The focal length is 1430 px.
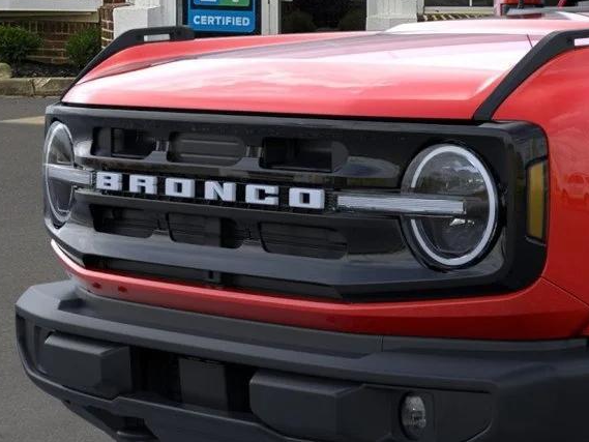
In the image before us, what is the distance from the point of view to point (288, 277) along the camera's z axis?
305 cm

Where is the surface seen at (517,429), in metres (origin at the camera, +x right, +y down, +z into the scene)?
(0.42, 0.40, 2.74)

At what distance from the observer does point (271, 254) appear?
10.2ft

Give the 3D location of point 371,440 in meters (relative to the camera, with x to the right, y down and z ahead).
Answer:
(0.15, 0.44, 2.86)

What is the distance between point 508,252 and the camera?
111 inches

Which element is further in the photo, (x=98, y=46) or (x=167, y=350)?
(x=98, y=46)

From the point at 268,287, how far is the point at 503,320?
54 centimetres

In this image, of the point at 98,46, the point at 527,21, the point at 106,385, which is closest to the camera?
the point at 106,385

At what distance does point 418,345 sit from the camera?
9.52 feet

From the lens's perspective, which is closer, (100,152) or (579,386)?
(579,386)

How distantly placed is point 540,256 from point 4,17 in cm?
1655

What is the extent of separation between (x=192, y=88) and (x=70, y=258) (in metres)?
0.59

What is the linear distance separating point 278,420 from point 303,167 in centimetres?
53

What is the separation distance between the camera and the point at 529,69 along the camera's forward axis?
2880 millimetres

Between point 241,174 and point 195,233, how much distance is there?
23 cm

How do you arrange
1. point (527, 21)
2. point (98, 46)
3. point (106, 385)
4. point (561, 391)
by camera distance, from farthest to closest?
point (98, 46) → point (527, 21) → point (106, 385) → point (561, 391)

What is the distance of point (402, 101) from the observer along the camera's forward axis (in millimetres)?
2923

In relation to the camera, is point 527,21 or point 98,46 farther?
point 98,46

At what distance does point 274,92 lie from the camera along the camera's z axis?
3.12 meters

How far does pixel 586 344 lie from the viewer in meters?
2.88

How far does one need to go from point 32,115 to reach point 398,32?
35.7 feet

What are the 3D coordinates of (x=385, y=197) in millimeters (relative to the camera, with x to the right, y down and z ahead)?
(185, -48, 2915)

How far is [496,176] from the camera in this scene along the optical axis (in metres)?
2.82
